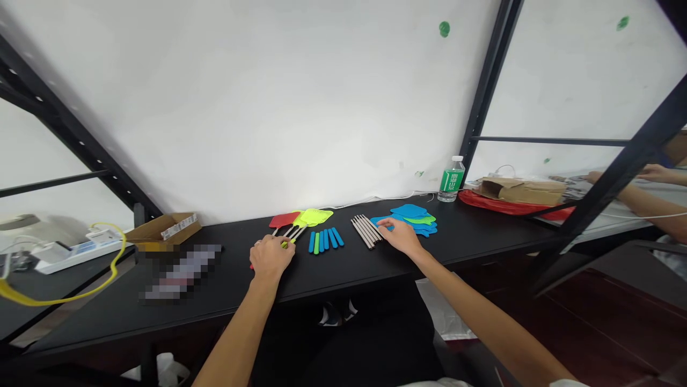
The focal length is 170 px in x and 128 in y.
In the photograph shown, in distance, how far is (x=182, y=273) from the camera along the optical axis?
1.365ft

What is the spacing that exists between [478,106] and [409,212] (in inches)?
20.90

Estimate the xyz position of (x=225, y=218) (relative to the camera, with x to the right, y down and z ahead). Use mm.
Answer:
(-452, 119, 636)

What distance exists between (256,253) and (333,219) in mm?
270

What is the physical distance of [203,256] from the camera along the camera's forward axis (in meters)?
0.45

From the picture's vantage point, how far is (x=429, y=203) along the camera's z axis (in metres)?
0.70

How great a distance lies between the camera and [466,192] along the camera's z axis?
66.2cm

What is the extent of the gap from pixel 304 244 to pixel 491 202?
62.4 cm

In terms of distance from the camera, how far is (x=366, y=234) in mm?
492

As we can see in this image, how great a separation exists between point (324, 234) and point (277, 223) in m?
0.19

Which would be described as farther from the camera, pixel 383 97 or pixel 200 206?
pixel 200 206

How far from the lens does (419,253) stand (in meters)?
0.36

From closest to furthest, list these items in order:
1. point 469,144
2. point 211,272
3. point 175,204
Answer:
point 211,272
point 175,204
point 469,144

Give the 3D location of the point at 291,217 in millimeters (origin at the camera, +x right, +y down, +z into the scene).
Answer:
(-203, 111, 618)

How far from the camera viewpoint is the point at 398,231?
40.7cm

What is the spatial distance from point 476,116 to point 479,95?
7.9cm

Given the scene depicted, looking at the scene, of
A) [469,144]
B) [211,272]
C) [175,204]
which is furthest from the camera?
[469,144]

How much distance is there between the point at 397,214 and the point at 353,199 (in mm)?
191

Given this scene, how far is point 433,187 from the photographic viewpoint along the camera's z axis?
0.78m

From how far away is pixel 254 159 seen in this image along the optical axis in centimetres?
57.4

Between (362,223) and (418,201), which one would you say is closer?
(362,223)

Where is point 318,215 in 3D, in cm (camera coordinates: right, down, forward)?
(-10.2, 10.2, 61.9)

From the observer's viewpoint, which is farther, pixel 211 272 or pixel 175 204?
pixel 175 204
